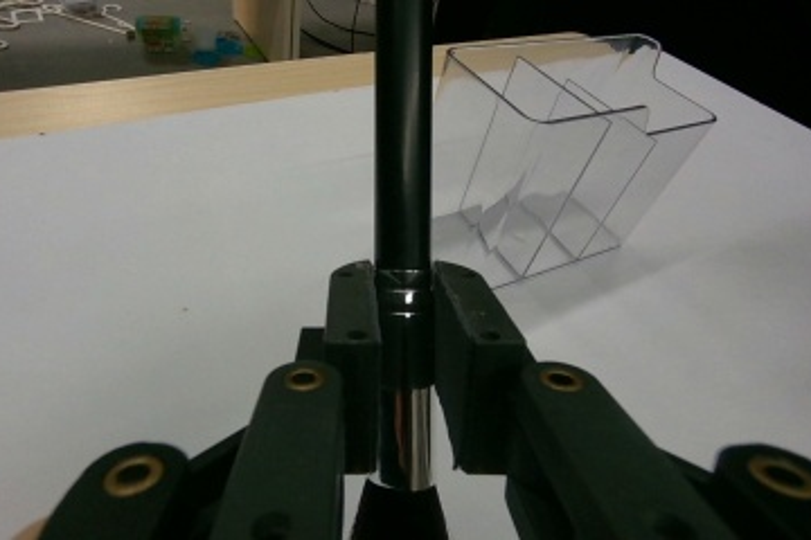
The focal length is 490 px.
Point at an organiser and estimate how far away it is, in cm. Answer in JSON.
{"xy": [566, 133], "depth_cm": 18.2}
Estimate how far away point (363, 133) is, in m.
0.343
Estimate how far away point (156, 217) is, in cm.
25.9
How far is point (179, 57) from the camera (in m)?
1.800
